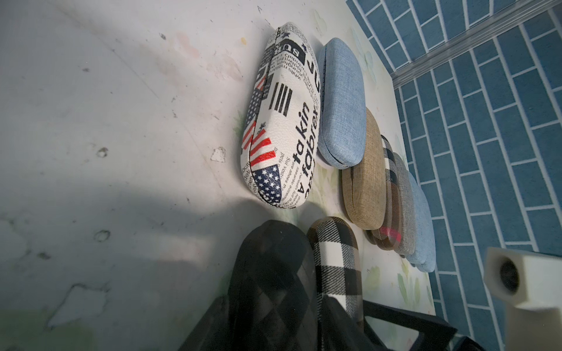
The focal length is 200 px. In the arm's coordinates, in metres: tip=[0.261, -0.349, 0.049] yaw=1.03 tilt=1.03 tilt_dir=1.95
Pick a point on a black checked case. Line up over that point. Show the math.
Black checked case: pixel (273, 259)
Spot straight below the gripper: (274, 299)
Error right in the image ≈ 0.002 m
Error up in the image ≈ 0.018 m
Image right, in the arm's axes = (cos(yaw), sin(yaw)) = (cos(1.03), sin(1.03)) = (0.515, 0.857)
Image up, in the arm's axes = (-sin(yaw), cos(yaw)) = (-0.857, 0.515)
Move = error right · image right + error up · image up = 0.002 · (0.515, 0.857) + 0.018 · (-0.857, 0.515) = (-0.014, 0.011) m
Target = tip + move = (0.261, -0.349) + (-0.014, 0.011) = (0.247, -0.338) m
Length of the move = √((-0.014)² + 0.011²) = 0.018 m
Lined up before moving (within 0.02 m)? 0.018 < 0.02, so yes
